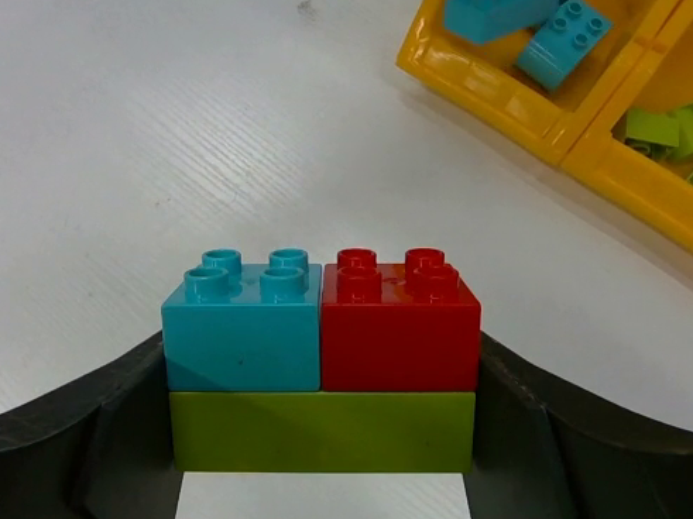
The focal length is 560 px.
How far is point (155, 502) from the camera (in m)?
0.109
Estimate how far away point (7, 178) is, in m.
0.357
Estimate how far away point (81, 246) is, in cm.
34.3
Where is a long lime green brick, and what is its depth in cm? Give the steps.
Pixel: (223, 430)
Edge pixels: (174, 432), (472, 432)
Size in pixels = 472 − 174 = 298 px
True size ≈ 6.3 cm
Distance from the camera = focal length × true size ÷ size in pixels = 560 × 6.3 ÷ 298 = 11.8 cm
